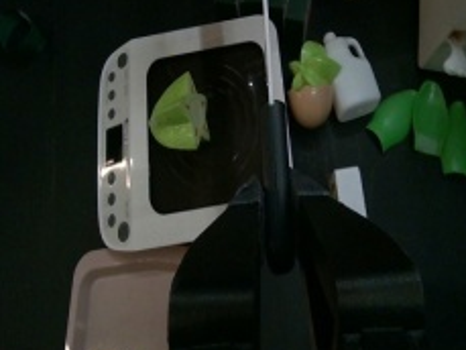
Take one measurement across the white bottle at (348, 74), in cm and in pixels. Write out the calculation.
Actual size: about 3.4 cm
Edge pixels: (335, 77), (372, 71)
Apparent size = sqrt((372 - 335)^2 + (77 - 71)^2) = 37 px
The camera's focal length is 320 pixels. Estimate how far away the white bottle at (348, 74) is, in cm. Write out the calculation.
Depth = focal length * actual size / apparent size = 320 * 3.4 / 37 = 29.4 cm
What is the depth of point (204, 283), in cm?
7.5
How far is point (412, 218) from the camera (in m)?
0.288
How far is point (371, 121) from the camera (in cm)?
30.3
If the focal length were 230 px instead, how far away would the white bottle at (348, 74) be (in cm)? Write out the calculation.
Depth = focal length * actual size / apparent size = 230 * 3.4 / 37 = 21.1 cm
